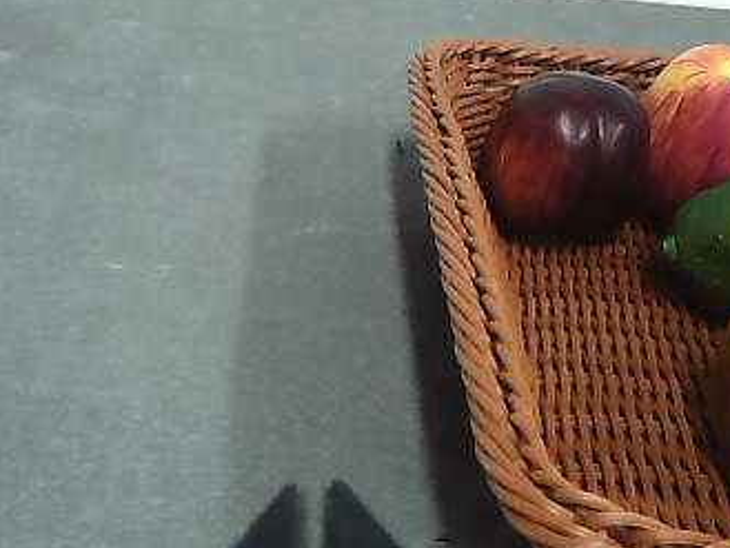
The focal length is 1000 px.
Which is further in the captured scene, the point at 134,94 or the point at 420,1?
the point at 420,1

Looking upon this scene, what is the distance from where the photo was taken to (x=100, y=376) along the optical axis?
1.024 feet

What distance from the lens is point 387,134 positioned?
489 mm

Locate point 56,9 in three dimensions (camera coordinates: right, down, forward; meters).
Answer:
(-0.180, -0.154, 0.581)

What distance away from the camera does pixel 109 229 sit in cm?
38.5

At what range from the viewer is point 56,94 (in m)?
0.48

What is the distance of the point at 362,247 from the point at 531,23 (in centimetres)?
32.4

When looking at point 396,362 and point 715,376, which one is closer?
point 715,376

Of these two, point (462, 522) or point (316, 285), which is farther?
point (316, 285)

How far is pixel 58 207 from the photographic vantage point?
15.49 inches

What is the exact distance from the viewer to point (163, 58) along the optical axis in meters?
0.54

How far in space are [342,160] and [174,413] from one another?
19.0 cm

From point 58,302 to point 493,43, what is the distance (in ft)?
0.71

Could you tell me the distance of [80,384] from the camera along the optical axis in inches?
12.08

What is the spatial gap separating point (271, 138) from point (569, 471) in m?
0.24

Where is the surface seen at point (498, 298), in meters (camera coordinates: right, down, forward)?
(0.036, 0.007, 0.272)

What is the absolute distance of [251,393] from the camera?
31.4 cm

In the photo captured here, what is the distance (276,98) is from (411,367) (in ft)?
0.72

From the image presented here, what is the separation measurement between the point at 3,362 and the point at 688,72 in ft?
0.89

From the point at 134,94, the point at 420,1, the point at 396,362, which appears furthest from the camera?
the point at 420,1

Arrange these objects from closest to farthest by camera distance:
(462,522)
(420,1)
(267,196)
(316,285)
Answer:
1. (462,522)
2. (316,285)
3. (267,196)
4. (420,1)

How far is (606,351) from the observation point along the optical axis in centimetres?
34.0

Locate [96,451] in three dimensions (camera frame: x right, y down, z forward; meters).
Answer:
(-0.077, 0.051, 0.285)
